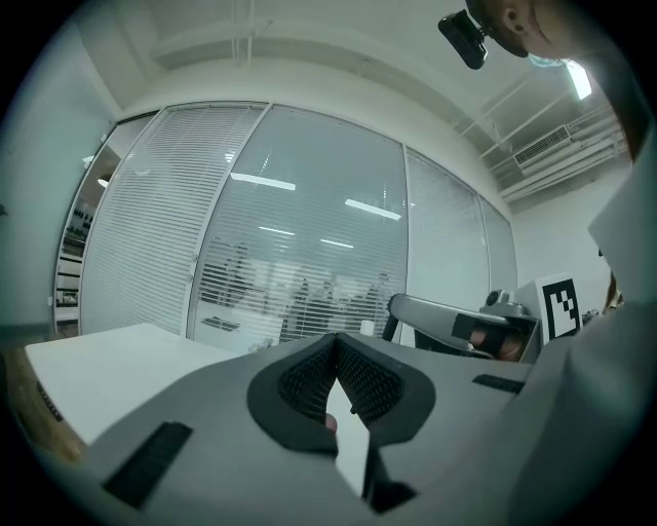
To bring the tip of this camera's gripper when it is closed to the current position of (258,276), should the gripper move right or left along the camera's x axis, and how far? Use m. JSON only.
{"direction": "left", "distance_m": 0.326}

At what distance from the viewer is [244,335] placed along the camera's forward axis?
59.4 centimetres

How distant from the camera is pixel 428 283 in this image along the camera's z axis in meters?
0.86

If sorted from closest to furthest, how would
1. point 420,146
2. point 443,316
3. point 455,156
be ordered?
point 443,316 < point 420,146 < point 455,156

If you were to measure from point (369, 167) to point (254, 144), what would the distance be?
0.72 m

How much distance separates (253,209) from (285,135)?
0.56m

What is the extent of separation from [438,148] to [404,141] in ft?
1.74

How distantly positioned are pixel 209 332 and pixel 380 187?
3.928 ft

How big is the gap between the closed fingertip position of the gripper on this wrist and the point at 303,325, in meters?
0.61

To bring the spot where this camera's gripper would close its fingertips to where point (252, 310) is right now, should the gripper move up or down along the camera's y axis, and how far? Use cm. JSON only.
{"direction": "down", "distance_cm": 16.6}

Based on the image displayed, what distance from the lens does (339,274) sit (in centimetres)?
73.4

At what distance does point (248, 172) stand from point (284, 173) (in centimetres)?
19.5

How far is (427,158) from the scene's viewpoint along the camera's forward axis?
1.08 m

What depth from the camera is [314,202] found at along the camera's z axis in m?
0.77

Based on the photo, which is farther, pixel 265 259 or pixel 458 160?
pixel 458 160

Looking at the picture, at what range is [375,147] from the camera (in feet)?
3.11

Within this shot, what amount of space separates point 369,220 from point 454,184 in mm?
1132

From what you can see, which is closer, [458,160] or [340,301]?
[340,301]

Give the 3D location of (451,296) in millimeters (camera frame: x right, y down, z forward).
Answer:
(842, 248, 901)

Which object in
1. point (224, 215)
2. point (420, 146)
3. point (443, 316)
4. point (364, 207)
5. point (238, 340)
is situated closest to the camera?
point (443, 316)

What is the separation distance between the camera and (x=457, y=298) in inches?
36.06

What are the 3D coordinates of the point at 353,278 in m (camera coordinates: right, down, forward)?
(0.117, 0.089, 0.747)

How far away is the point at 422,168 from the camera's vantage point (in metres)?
1.04

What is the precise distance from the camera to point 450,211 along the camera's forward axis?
1042 millimetres

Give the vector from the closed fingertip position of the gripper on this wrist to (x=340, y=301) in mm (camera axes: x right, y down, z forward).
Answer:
(42, 139, 605)

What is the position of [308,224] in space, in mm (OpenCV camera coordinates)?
(-104, -178, 740)

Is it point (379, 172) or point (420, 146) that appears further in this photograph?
point (420, 146)
